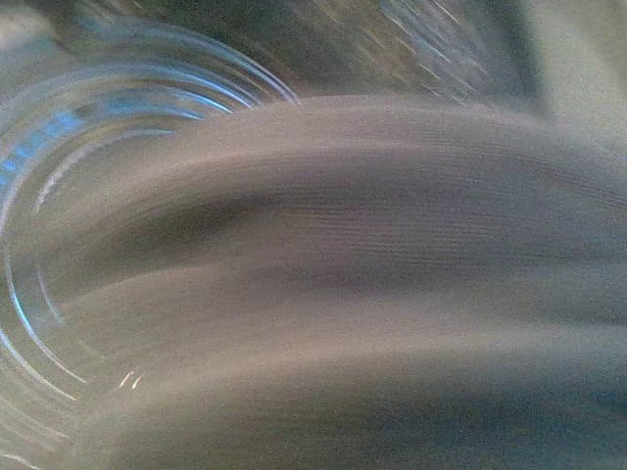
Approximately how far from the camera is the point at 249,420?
0.067 metres

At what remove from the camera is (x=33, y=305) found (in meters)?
0.108

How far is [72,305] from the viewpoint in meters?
0.100

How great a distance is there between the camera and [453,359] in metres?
0.069

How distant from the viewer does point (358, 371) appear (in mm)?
66
